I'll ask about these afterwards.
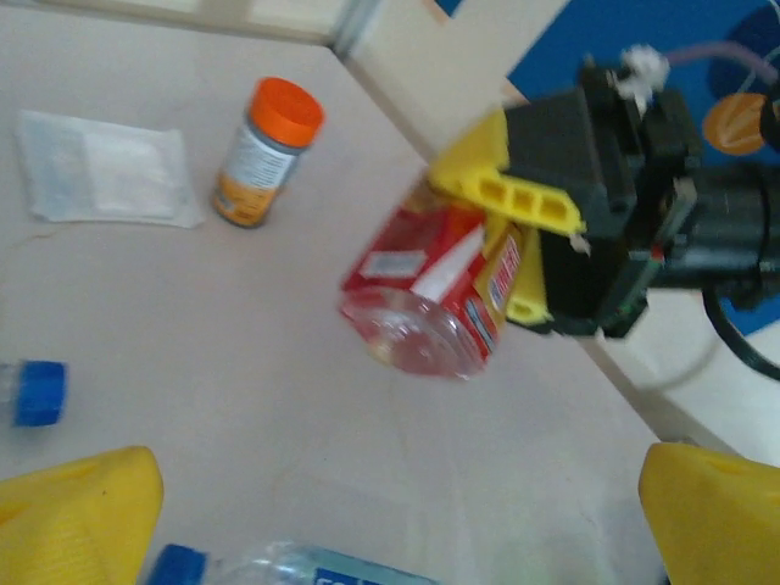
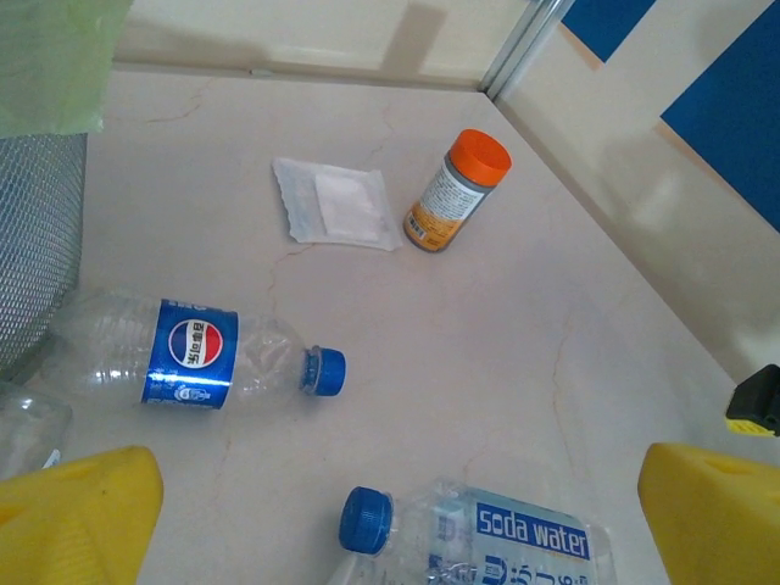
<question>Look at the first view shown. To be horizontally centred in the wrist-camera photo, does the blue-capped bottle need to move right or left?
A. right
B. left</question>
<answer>A.</answer>
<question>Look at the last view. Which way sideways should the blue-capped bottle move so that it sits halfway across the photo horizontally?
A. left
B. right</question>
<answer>B.</answer>
